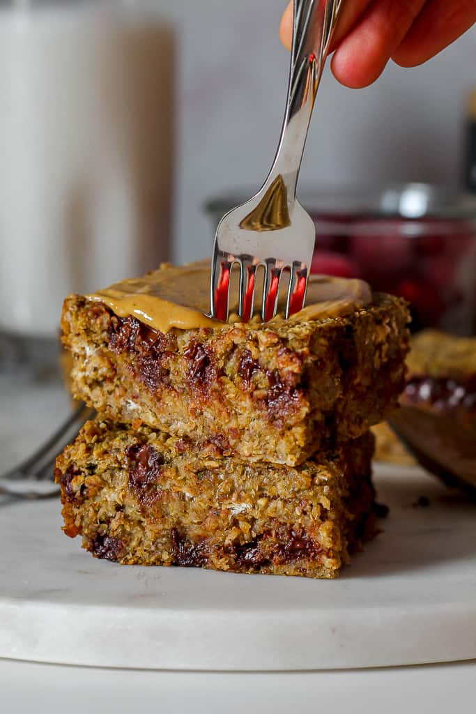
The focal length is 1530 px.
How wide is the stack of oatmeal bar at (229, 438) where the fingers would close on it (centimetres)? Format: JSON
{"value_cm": 8.0}
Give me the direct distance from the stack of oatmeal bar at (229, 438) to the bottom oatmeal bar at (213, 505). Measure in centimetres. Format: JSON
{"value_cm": 1.8}
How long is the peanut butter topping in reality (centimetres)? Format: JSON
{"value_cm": 6.7}
